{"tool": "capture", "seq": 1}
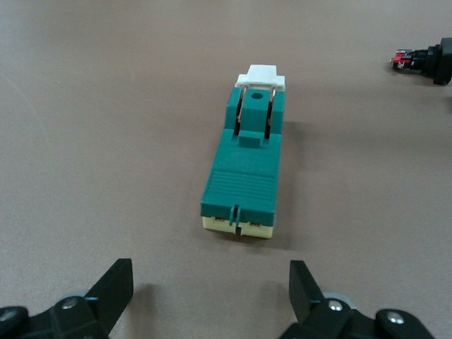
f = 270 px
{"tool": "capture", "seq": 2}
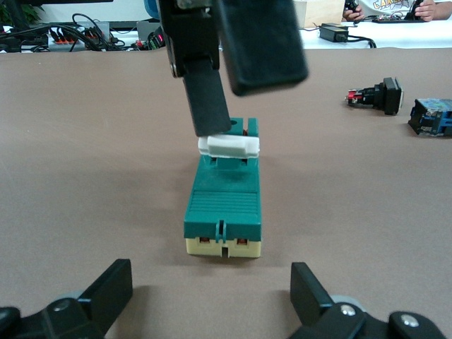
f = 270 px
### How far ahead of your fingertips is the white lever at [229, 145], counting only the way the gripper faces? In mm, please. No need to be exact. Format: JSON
{"result_mm": 13}

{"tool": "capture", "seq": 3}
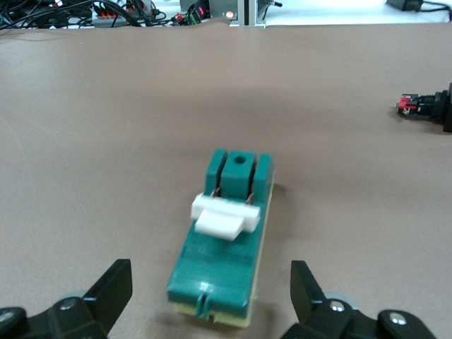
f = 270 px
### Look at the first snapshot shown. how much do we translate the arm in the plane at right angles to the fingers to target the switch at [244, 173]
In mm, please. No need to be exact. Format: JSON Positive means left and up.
{"left_mm": -20, "up_mm": 61}

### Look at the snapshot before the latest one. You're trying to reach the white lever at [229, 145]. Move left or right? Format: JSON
{"result": "right"}

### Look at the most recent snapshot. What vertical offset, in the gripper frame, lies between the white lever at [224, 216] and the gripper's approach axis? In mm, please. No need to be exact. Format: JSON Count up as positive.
{"up_mm": 38}

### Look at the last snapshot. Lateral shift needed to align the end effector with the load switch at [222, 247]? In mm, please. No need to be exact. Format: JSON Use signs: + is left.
{"left_mm": -7}

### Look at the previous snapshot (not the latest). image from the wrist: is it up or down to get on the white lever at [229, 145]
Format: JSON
{"result": "up"}

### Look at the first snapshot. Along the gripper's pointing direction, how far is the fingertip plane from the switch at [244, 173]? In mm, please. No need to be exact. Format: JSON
{"result_mm": 12}

